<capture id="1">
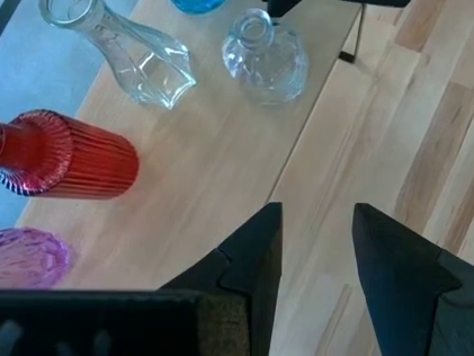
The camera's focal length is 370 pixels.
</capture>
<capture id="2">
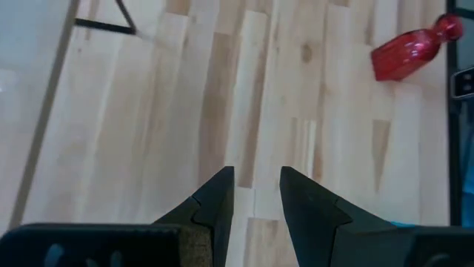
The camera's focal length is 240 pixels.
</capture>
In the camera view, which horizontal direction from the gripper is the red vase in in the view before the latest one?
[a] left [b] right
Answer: a
